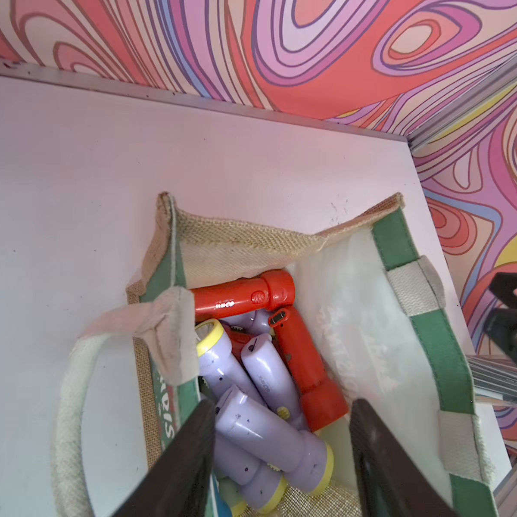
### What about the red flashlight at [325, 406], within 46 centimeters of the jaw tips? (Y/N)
Y

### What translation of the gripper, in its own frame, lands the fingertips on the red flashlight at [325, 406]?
4.6 centimeters to the right, 17.8 centimeters down, 13.7 centimeters forward

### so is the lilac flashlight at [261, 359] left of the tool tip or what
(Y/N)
Y

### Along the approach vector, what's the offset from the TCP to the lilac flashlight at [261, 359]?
15.9 centimeters

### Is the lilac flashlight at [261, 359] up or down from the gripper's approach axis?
down

